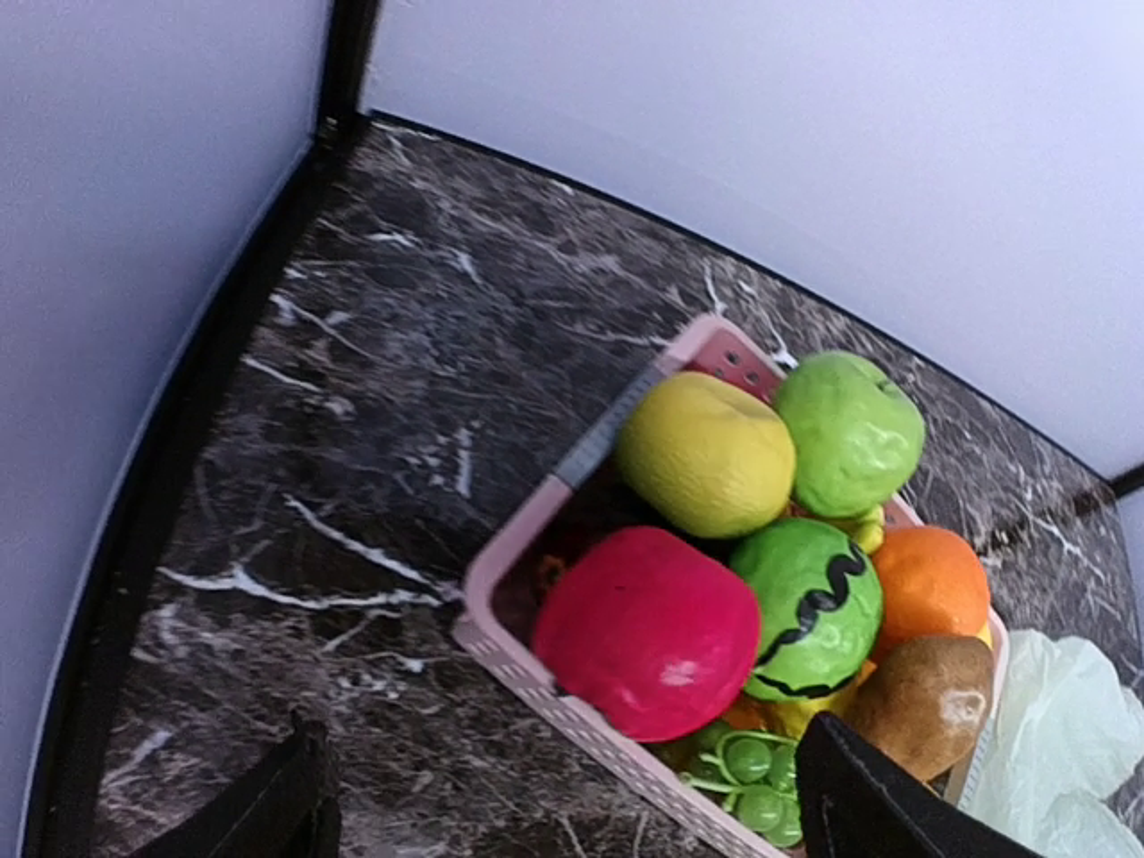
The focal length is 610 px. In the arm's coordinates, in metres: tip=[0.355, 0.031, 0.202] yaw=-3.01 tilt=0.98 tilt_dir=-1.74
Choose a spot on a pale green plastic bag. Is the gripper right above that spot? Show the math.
Pale green plastic bag: at (1062, 687)
Where the gripper would land: (405, 741)
Gap right in the picture ~ 0.404 m
Gap up in the picture ~ -0.015 m, ignoring height (the point only appears above the landing spot because of the viewpoint)
Picture right, in the arm's axes = (cos(yaw), sin(yaw)) = (cos(-3.01), sin(-3.01)) = (-0.991, -0.131)
Picture up, in the arm's axes = (-sin(yaw), cos(yaw)) = (0.131, -0.991)
Move = gap right * picture right + gap up * picture up = 0.404 * (-0.991, -0.131) + (-0.015) * (0.131, -0.991) = (-0.402, -0.038) m
Target = tip + move = (0.355, 0.031) + (-0.402, -0.038) = (-0.047, -0.007) m
Length of the move = sqrt((-0.402)**2 + (-0.038)**2) = 0.404 m
Lined up (within 0.02 m)? 0.404 >= 0.02, so no
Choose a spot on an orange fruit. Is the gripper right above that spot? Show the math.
Orange fruit: at (932, 572)
Where the gripper would land: (405, 741)
Gap right in the picture ~ 0.202 m
Gap up in the picture ~ 0.057 m
Picture right, in the arm's axes = (cos(yaw), sin(yaw)) = (cos(-3.01), sin(-3.01)) = (-0.991, -0.131)
Picture up, in the arm's axes = (-sin(yaw), cos(yaw)) = (0.131, -0.991)
Move = gap right * picture right + gap up * picture up = 0.202 * (-0.991, -0.131) + 0.057 * (0.131, -0.991) = (-0.193, -0.083) m
Target = tip + move = (0.355, 0.031) + (-0.193, -0.083) = (0.162, -0.052) m
Length of the move = sqrt((-0.193)**2 + (-0.083)**2) = 0.210 m
Lined up (within 0.02 m)? 0.210 >= 0.02, so no
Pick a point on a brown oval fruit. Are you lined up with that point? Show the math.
Brown oval fruit: at (923, 706)
Where the gripper would land: (405, 741)
Gap right in the picture ~ 0.171 m
Gap up in the picture ~ 0.000 m
Picture right, in the arm's axes = (cos(yaw), sin(yaw)) = (cos(-3.01), sin(-3.01)) = (-0.991, -0.131)
Picture up, in the arm's axes = (-sin(yaw), cos(yaw)) = (0.131, -0.991)
Move = gap right * picture right + gap up * picture up = 0.171 * (-0.991, -0.131) + 0.000 * (0.131, -0.991) = (-0.169, -0.022) m
Target = tip + move = (0.355, 0.031) + (-0.169, -0.022) = (0.186, 0.009) m
Length of the move = sqrt((-0.169)**2 + (-0.022)**2) = 0.170 m
Lined up (within 0.02 m)? 0.170 >= 0.02, so no
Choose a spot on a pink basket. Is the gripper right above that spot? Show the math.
Pink basket: at (712, 347)
Where the gripper would land: (405, 741)
Gap right in the picture ~ 0.136 m
Gap up in the picture ~ 0.196 m
Picture right, in the arm's axes = (cos(yaw), sin(yaw)) = (cos(-3.01), sin(-3.01)) = (-0.991, -0.131)
Picture up, in the arm's axes = (-sin(yaw), cos(yaw)) = (0.131, -0.991)
Move = gap right * picture right + gap up * picture up = 0.136 * (-0.991, -0.131) + 0.196 * (0.131, -0.991) = (-0.109, -0.212) m
Target = tip + move = (0.355, 0.031) + (-0.109, -0.212) = (0.246, -0.181) m
Length of the move = sqrt((-0.109)**2 + (-0.212)**2) = 0.238 m
Lined up (within 0.02 m)? 0.238 >= 0.02, so no
